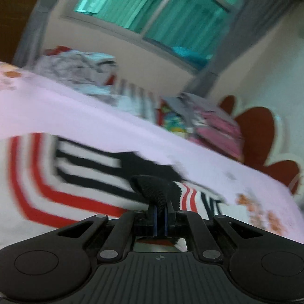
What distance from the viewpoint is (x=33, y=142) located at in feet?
0.761

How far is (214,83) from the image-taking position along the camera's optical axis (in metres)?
1.751

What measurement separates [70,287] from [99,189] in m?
0.228

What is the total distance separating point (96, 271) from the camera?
0.165 ft

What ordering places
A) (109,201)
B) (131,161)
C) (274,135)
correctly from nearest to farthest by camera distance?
(109,201), (131,161), (274,135)

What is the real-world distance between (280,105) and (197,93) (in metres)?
0.897

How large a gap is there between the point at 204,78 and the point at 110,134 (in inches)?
64.65

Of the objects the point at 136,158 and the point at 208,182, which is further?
the point at 208,182

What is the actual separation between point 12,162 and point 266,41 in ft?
7.829

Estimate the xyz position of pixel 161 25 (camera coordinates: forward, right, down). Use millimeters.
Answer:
(1480, 84, -1319)

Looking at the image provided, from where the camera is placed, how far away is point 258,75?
1.557 metres

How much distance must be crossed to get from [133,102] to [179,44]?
3.090 feet

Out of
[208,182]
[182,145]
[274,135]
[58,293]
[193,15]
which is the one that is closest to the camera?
[58,293]

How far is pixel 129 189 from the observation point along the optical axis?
11.45 inches

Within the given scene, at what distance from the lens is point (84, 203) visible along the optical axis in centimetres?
22.7

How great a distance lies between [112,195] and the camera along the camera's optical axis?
0.861ft

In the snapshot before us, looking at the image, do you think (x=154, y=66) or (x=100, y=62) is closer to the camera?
(x=100, y=62)

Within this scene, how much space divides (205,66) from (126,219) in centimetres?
192.2

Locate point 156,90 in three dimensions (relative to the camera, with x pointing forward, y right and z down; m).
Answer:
(1.769, 0.038, -0.651)

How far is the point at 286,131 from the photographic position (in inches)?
43.46

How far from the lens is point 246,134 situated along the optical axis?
55.07 inches

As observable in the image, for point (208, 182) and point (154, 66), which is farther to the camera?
point (154, 66)

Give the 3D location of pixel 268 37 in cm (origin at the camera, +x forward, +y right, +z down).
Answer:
(139.5, 135.1, -139.3)
